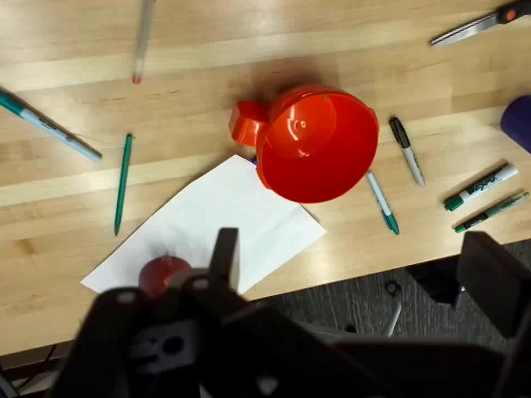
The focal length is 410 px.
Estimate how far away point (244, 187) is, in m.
0.54
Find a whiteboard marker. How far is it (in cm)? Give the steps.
Location: (482, 186)
Edges: (444, 207), (515, 167)
Span in the image = sqrt((515 - 444)**2 + (207 - 167)**2) = 81 px
True span ~ 12.0 cm
Depth = focal length * true span / span in the image = 410 * 12.0 / 81 = 60.7 cm
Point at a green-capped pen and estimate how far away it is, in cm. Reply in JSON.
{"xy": [34, 116], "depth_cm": 42.6}
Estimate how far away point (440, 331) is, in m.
2.64
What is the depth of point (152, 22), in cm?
41.1
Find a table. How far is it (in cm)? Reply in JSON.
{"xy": [34, 287], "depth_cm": 55.0}
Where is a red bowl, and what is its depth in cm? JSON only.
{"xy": [317, 144], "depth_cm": 53.3}
